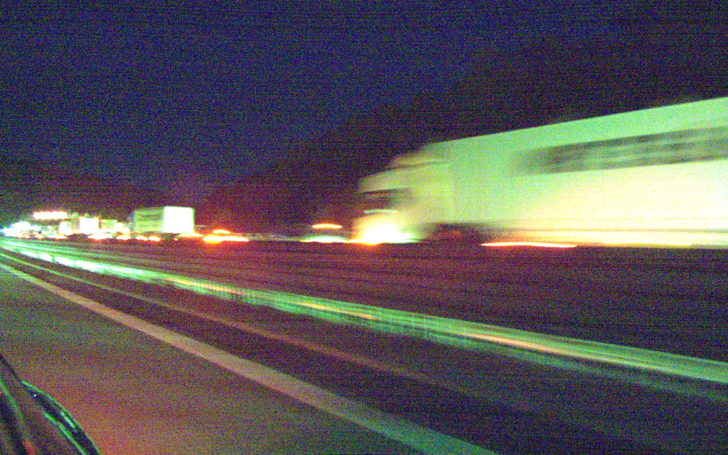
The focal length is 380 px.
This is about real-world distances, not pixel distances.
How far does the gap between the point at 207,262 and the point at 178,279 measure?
4.37 metres

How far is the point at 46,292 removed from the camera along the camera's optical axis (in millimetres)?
9803

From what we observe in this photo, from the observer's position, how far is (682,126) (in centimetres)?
829

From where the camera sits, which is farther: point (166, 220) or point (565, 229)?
point (166, 220)

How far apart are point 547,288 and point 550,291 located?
5cm

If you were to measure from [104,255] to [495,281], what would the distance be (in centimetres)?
1192

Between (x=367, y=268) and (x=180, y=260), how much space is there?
200 inches

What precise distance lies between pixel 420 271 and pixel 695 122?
8052 mm

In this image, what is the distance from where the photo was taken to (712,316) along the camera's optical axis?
270 centimetres

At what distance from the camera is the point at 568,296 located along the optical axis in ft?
10.8

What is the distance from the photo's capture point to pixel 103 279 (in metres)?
11.2

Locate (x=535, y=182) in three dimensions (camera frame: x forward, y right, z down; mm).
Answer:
(10224, 4798, -1133)

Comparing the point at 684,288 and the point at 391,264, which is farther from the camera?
the point at 391,264

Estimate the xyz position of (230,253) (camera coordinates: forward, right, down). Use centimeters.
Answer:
(672, -227, 47)

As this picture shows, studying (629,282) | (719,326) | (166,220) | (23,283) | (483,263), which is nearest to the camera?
(719,326)

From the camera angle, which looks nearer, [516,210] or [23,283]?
[516,210]

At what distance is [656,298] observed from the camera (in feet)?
9.55

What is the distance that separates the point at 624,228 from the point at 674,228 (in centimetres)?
90

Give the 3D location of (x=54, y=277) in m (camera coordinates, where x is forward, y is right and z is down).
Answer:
(13.22, -10.62, 1.74)

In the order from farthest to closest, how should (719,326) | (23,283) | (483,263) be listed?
1. (23,283)
2. (483,263)
3. (719,326)

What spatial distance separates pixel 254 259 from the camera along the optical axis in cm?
639

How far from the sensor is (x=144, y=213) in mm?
40375

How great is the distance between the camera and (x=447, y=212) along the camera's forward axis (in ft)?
48.0
